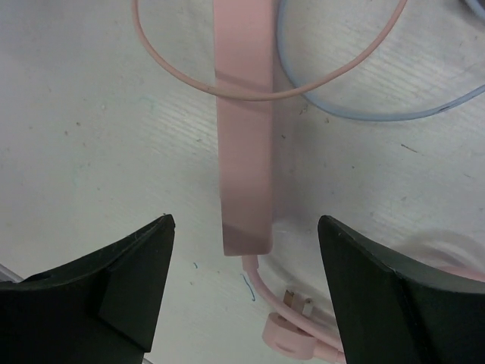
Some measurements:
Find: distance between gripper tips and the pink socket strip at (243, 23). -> 9.2 cm.
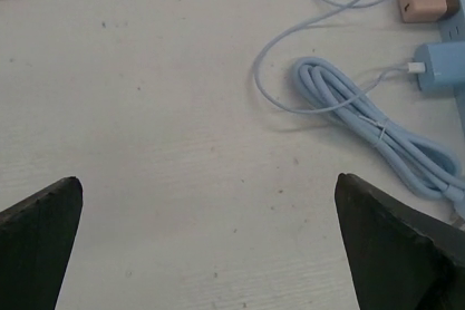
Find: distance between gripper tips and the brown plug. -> 33.9 cm.
